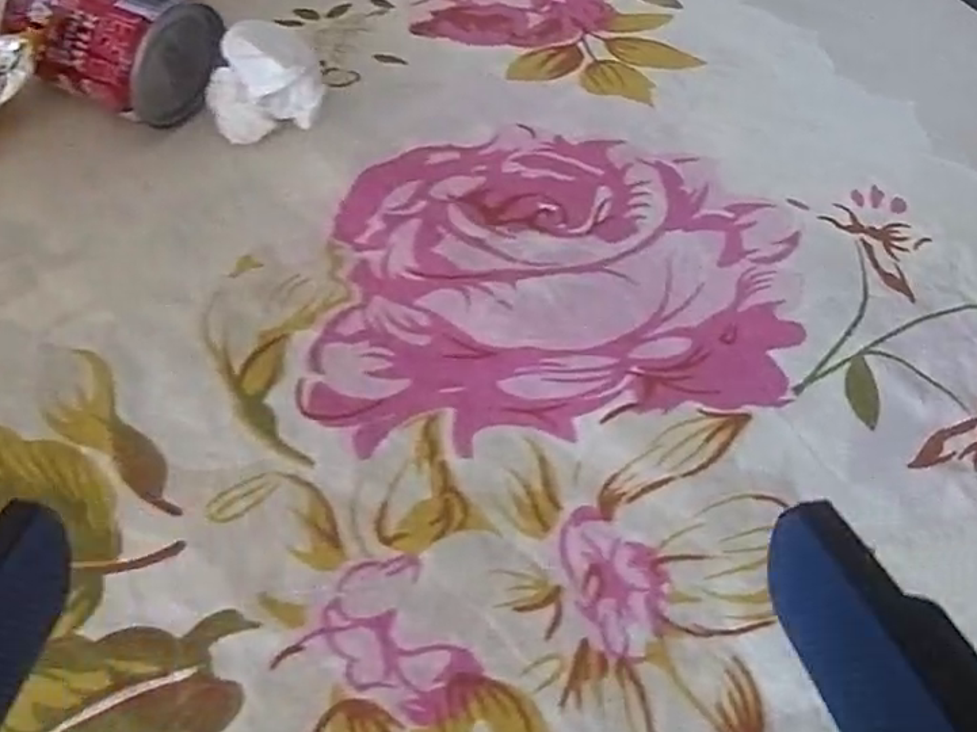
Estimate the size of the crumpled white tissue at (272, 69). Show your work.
Physical span: about 4.4 cm
Edge pixels: (254, 143), (283, 26)
Span in pixels = sqrt((283 - 254)^2 + (143 - 26)^2) = 121 px
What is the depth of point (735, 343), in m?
0.248
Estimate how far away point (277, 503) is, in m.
0.216
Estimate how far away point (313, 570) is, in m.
0.206
